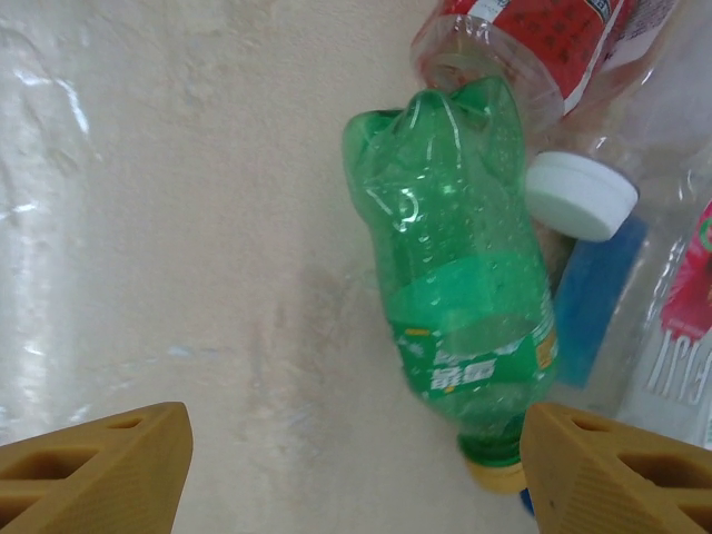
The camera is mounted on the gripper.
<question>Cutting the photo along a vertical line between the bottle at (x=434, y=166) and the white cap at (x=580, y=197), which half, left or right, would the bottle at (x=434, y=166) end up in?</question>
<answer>left</answer>
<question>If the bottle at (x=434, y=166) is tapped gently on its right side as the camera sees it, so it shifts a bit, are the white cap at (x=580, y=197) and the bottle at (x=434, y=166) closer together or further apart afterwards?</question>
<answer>further apart</answer>
